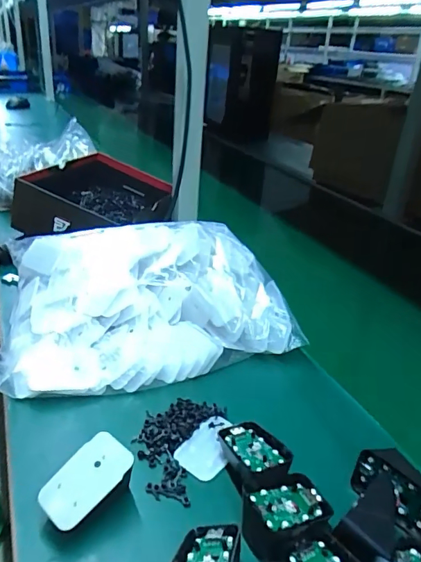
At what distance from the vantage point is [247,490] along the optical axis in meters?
0.344

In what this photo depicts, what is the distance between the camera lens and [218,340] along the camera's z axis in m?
0.520

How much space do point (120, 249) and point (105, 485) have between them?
0.306 metres

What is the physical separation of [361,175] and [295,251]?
0.315m

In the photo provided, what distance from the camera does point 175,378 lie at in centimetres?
48.9

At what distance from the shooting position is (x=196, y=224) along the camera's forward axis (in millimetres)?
586

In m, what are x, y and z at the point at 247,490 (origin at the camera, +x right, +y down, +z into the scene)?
(0.029, 0.162, 0.344)

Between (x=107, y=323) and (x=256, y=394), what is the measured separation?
0.190m

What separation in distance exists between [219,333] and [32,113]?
1853mm

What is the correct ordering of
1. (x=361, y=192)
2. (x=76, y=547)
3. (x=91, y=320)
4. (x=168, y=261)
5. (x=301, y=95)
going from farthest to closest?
(x=301, y=95) > (x=361, y=192) > (x=168, y=261) > (x=91, y=320) > (x=76, y=547)

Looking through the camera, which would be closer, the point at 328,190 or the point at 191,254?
the point at 191,254

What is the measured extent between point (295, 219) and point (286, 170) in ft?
0.530

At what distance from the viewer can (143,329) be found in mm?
518

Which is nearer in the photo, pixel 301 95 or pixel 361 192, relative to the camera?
pixel 361 192

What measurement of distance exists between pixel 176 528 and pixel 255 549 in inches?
2.48

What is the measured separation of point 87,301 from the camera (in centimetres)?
49.4

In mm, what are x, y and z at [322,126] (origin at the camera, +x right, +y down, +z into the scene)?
(322, -444, 1236)

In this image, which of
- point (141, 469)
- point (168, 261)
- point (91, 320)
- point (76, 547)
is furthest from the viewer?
point (168, 261)

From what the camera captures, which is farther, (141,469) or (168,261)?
(168,261)

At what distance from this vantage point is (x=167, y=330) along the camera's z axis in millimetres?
528

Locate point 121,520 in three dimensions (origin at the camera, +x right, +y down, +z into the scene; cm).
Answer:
(-7.2, 19.2, 35.7)

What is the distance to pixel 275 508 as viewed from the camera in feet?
1.111

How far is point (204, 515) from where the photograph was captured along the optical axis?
0.359 m
